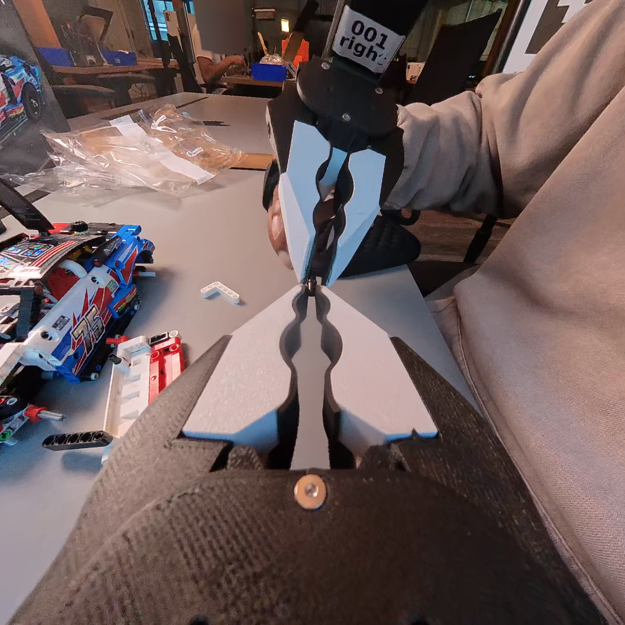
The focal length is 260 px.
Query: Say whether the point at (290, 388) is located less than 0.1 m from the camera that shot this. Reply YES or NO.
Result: YES
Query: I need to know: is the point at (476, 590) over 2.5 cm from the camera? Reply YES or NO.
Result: YES
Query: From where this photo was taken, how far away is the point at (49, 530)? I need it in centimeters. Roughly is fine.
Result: 14 cm
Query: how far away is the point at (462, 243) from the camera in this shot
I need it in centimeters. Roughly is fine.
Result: 182 cm
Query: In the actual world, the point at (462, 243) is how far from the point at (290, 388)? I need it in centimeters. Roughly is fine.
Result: 210 cm
